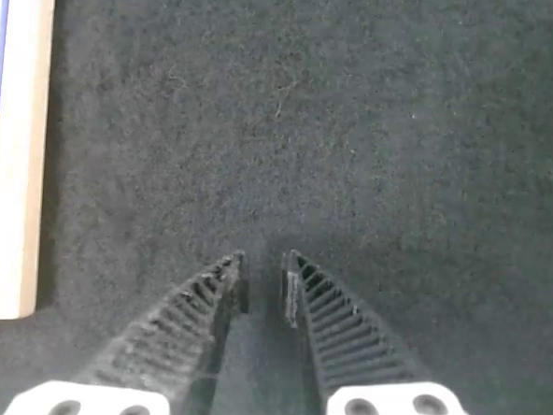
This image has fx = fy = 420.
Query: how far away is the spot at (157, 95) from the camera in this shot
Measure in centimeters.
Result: 13.6 centimeters
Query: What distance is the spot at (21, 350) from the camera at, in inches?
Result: 5.1 inches
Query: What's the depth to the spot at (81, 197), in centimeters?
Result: 13.4 centimeters
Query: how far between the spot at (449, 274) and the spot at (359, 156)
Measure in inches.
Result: 1.8 inches
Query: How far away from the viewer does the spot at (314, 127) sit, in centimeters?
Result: 13.4 centimeters
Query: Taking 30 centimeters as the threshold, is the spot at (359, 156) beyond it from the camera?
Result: no
